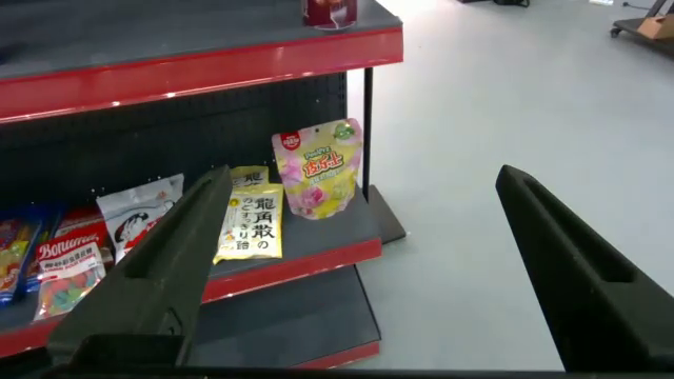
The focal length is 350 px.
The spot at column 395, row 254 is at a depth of 1.4m.
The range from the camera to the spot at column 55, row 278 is 0.6m.
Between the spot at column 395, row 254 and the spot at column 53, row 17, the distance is 1.2m.
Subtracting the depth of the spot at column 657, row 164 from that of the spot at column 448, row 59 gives 0.7m.
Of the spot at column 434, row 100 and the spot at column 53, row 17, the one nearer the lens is the spot at column 53, row 17.
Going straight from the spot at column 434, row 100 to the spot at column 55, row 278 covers 2.0m.
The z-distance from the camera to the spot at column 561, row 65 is 2.5m.
